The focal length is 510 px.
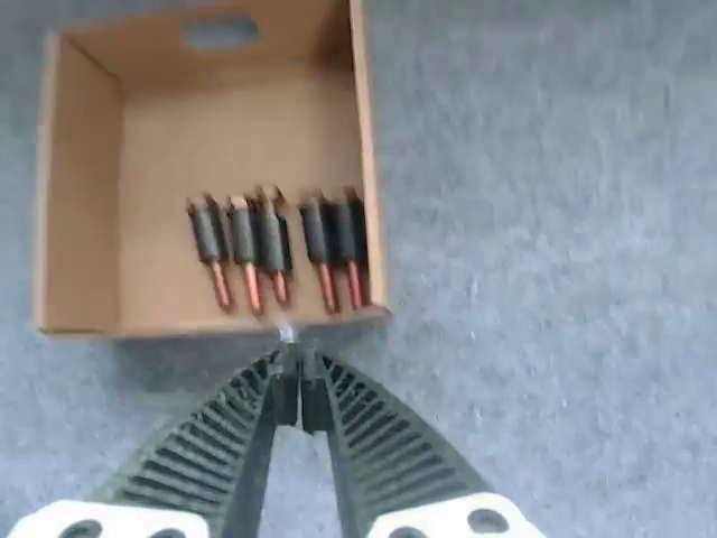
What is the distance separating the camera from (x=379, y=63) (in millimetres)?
333

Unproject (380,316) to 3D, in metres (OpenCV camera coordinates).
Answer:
(0.017, 0.033, 0.304)

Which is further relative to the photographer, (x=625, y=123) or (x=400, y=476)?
(x=625, y=123)

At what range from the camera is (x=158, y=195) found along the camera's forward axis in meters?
0.34

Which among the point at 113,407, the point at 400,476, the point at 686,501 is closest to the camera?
the point at 400,476

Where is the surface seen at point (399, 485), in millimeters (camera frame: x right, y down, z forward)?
(8, 36, 83)

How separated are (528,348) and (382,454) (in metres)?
0.22

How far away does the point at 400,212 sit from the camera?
12.33 inches

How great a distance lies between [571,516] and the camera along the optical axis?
0.27 metres

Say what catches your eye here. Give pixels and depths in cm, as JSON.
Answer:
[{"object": "cardboard box", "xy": [77, 201], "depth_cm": 29.7}]

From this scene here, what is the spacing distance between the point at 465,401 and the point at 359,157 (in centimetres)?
15.9

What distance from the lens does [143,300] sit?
1.068 ft

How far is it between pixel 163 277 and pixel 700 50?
350 mm

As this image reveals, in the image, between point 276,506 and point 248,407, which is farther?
point 276,506

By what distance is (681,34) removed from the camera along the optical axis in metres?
0.30

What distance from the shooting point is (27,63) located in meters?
0.38

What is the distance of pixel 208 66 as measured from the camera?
342mm

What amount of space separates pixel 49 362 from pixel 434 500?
1.099 feet
